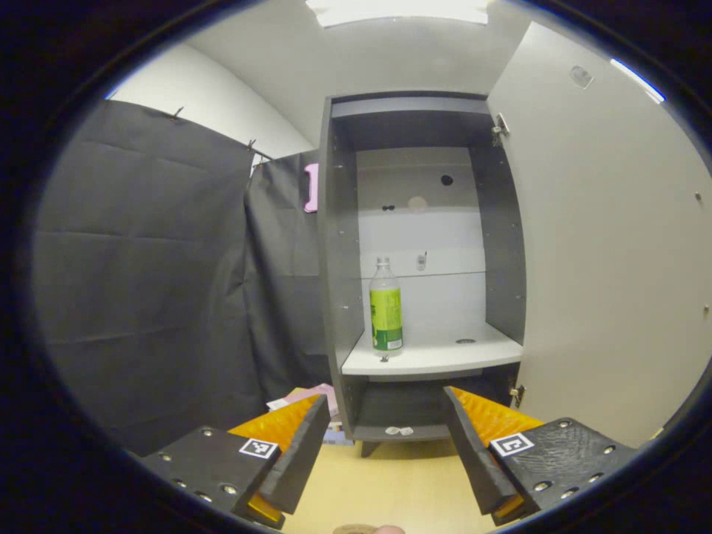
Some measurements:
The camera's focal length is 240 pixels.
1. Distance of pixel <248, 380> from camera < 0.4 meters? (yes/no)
no
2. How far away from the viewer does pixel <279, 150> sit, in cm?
about 201.3 centimeters
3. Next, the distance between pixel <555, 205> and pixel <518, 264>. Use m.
about 0.194 meters
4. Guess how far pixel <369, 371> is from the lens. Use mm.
about 415 millimeters
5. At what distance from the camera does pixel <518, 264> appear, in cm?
about 40.9 centimeters
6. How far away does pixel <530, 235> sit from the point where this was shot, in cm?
about 34.5 centimeters
